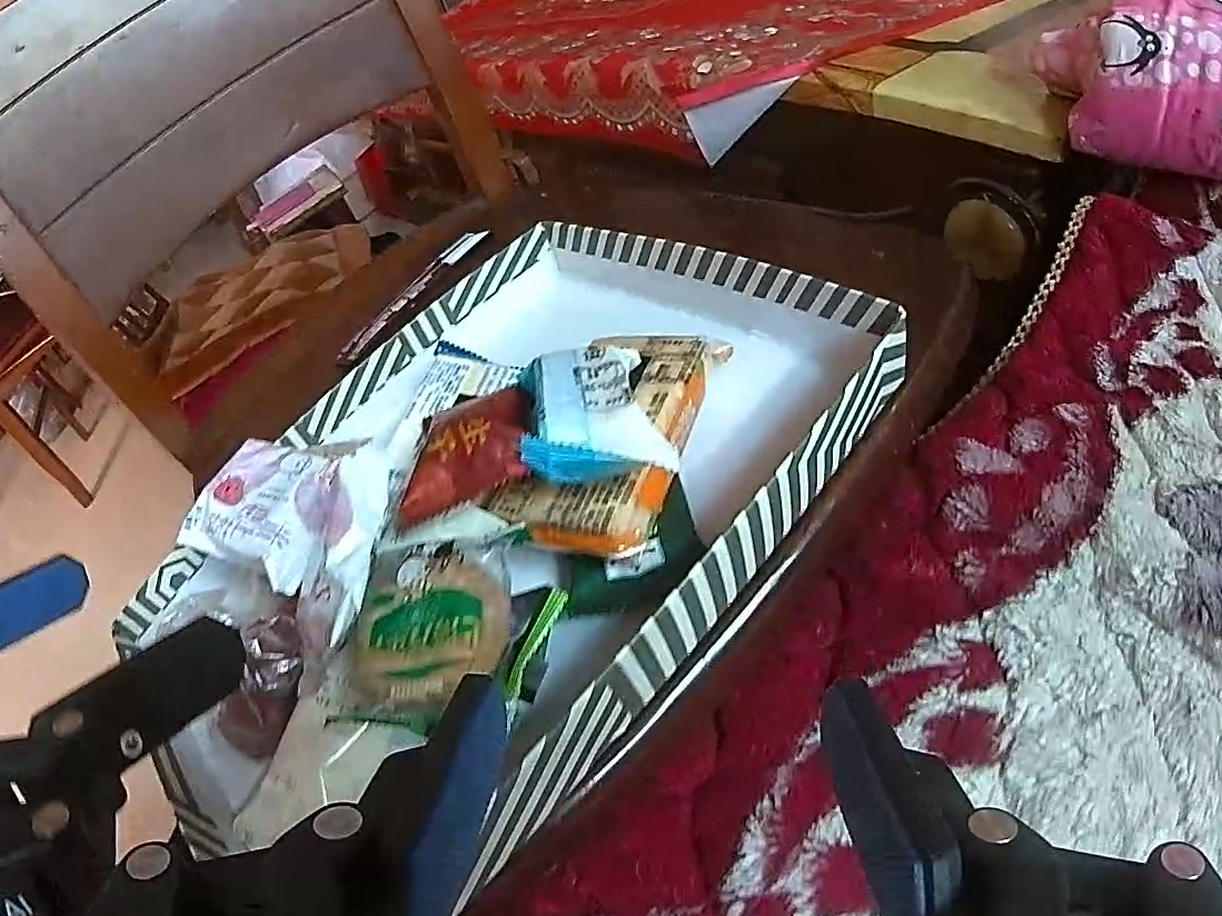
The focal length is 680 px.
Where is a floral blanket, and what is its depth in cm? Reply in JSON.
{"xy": [1204, 575], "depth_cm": 18.7}
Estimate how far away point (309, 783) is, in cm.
20.1
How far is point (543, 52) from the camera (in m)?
0.735
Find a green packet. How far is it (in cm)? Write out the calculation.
Pixel: (605, 585)
Edge pixels: (568, 614), (693, 521)
Span in pixels = sqrt((693 - 568)**2 + (614 - 521)**2) = 156 px
True span ~ 5.5 cm
Depth = focal length * true span / span in pixels = 680 * 5.5 / 156 = 24.0 cm
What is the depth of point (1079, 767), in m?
0.177
